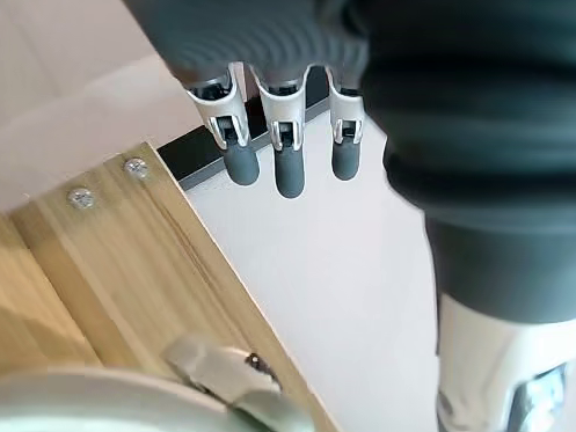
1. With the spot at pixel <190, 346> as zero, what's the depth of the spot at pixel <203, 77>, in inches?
about 1.0 inches
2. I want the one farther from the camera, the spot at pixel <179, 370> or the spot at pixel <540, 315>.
the spot at pixel <179, 370>
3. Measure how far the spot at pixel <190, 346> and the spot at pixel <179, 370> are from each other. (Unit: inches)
about 0.2 inches
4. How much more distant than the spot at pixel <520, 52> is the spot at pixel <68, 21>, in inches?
about 6.6 inches
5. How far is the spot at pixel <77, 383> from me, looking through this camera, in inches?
about 2.0 inches
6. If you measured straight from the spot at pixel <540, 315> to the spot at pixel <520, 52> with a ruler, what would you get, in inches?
about 1.4 inches
